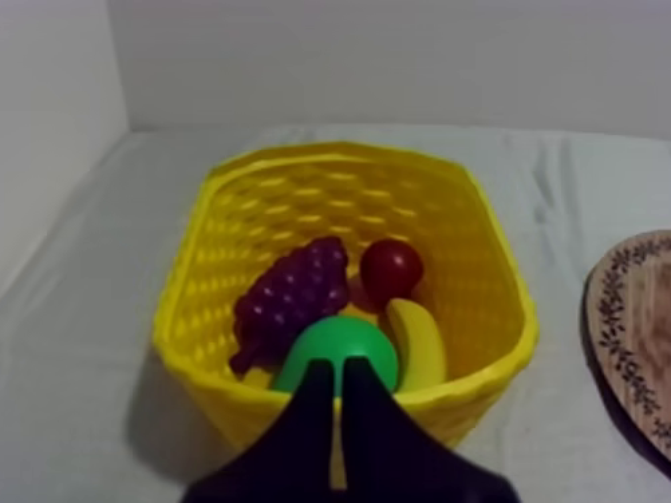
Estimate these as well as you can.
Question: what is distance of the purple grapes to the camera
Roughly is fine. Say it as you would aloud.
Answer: Thirty-five centimetres.

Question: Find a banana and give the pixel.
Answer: x=418, y=347

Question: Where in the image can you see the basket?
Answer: x=480, y=396

